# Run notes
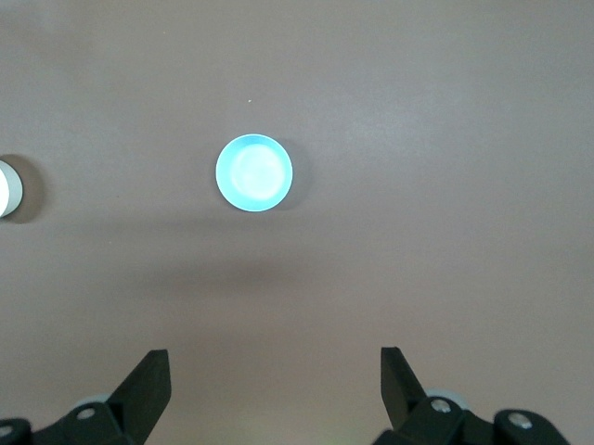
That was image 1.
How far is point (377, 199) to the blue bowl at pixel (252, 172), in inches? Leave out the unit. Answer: 8.4
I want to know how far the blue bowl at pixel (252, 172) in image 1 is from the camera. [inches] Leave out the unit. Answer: 23.5
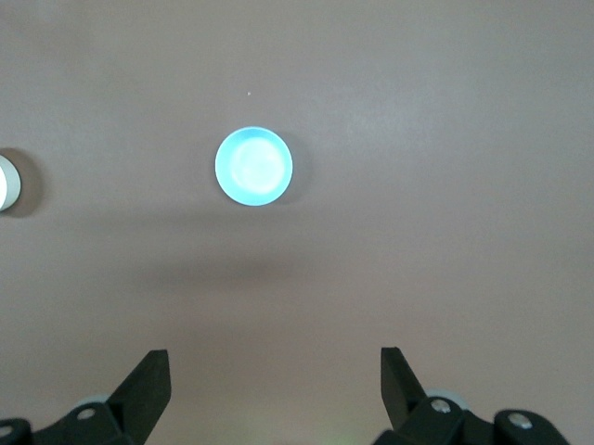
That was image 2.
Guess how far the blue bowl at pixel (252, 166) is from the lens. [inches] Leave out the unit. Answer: 23.3
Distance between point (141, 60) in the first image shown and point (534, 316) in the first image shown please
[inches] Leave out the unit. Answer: 31.4
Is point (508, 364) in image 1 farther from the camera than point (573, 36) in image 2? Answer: yes
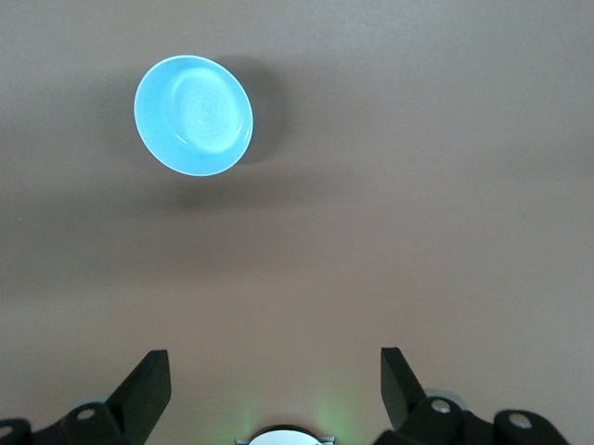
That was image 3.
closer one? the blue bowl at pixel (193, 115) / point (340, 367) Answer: blue bowl at pixel (193, 115)
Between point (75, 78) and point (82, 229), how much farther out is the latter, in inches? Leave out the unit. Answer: 3.3
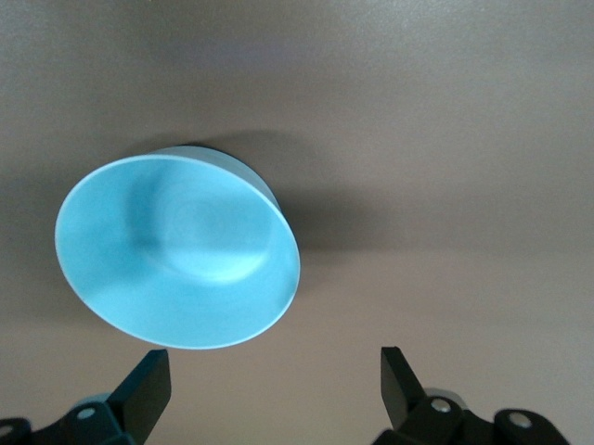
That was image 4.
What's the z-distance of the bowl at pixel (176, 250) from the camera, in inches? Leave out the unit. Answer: 9.0
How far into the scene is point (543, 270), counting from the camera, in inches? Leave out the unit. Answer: 9.3
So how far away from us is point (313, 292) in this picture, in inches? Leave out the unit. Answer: 9.8
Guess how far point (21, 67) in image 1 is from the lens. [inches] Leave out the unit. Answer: 23.3
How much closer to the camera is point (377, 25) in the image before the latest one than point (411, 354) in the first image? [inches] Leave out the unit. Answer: 11.1
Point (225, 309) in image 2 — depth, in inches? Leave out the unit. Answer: 25.3
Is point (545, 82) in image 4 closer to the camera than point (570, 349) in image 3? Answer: yes
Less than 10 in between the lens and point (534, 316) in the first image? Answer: no
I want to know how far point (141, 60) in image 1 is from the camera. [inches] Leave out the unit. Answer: 22.9
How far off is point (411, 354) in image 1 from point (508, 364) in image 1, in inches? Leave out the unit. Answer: 6.9
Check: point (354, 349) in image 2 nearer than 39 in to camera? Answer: yes
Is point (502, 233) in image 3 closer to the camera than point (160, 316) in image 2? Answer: yes
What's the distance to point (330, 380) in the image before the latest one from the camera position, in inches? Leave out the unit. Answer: 23.1
